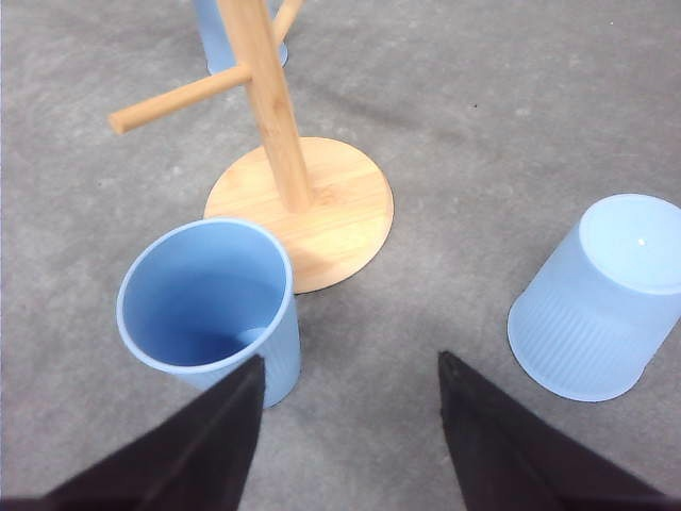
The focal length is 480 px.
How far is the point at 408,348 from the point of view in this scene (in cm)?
31.8

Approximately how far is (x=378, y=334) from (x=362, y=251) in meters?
0.063

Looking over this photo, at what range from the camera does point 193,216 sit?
0.401 m

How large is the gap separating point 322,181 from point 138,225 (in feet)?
0.519

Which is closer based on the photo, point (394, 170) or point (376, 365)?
point (376, 365)

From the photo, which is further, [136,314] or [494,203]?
[494,203]

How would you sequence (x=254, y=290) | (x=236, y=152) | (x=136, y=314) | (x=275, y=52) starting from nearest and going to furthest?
(x=136, y=314)
(x=275, y=52)
(x=254, y=290)
(x=236, y=152)

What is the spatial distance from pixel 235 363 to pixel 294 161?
0.528 ft

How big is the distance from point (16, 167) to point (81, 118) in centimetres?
7.7

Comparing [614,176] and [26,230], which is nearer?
[614,176]

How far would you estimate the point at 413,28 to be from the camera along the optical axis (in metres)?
0.515

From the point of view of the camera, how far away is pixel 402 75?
474 millimetres

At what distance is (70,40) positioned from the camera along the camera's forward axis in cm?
57.0

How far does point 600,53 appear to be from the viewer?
18.23 inches

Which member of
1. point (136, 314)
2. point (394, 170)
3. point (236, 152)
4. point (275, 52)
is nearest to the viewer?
point (136, 314)

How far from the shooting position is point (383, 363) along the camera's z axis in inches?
12.34

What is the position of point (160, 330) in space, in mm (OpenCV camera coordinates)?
(-100, 40, 256)

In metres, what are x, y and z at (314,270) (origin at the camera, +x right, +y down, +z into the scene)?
(-0.026, 0.012, 0.348)

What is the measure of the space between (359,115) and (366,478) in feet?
1.012

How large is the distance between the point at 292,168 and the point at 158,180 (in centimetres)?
16.3

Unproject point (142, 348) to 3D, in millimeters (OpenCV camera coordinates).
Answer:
(-95, 43, 221)

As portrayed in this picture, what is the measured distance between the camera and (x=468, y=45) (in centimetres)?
49.0

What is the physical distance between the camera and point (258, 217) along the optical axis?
37.2 cm
